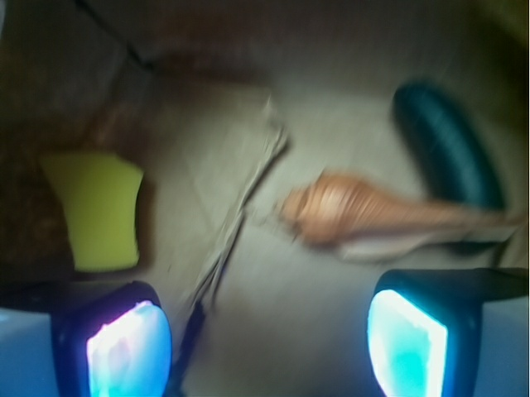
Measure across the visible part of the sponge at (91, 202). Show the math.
Actual size ≈ 5.5 cm
Edge pixels: (91, 152), (91, 271)
Size in pixels = 271 - 152 = 119 px
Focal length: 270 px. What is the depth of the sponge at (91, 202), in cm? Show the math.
Distance from the camera = focal length × actual size / size in pixels = 270 × 5.5 / 119 = 12.5 cm
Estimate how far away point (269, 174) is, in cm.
13.3
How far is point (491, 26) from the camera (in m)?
0.090
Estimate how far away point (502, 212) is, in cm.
8.7
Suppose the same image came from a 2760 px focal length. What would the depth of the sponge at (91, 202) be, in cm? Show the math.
Distance from the camera = focal length × actual size / size in pixels = 2760 × 5.5 / 119 = 127.6 cm
